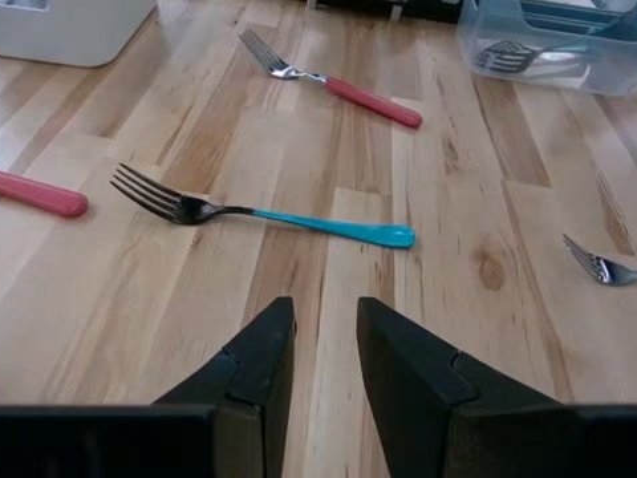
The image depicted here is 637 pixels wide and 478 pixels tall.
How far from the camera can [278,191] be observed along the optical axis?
312 mm

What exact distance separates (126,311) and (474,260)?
22.1 cm

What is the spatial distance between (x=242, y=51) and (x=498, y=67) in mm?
274

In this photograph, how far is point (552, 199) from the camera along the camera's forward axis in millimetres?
348

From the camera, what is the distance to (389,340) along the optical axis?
8.1 centimetres

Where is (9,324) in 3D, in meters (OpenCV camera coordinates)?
(-0.164, 0.046, 0.216)

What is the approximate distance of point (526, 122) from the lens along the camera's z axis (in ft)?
1.381

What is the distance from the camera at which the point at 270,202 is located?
0.304 m

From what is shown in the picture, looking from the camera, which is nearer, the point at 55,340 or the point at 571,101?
the point at 55,340

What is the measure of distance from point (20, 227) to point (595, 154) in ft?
1.524

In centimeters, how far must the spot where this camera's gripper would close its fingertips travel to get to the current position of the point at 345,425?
12.2

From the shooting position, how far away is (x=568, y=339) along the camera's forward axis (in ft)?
0.860

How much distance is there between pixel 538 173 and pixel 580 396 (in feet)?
0.646

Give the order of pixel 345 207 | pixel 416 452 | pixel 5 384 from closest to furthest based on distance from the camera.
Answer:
pixel 416 452 → pixel 5 384 → pixel 345 207

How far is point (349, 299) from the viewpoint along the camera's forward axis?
259 millimetres

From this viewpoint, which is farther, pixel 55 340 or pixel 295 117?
pixel 295 117

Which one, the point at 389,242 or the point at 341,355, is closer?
the point at 341,355

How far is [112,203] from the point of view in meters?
0.282

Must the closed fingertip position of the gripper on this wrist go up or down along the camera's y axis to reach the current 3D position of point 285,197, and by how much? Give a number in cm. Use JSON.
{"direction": "up", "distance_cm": 5.0}

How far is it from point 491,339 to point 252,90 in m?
0.292

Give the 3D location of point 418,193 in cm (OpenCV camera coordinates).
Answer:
(7.5, -3.5, 33.2)

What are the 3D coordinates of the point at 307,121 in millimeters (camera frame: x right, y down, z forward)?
(-10, -102, 376)

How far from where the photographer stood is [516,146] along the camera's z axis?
0.393 metres

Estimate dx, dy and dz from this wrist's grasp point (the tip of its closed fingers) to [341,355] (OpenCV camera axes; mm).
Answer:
(9, 43, 124)

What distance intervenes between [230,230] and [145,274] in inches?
2.40

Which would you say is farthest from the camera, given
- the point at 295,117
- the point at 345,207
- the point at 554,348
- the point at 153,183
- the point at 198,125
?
the point at 295,117

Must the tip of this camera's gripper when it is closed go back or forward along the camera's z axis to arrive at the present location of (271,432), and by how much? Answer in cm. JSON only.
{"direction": "back", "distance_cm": 4.9}
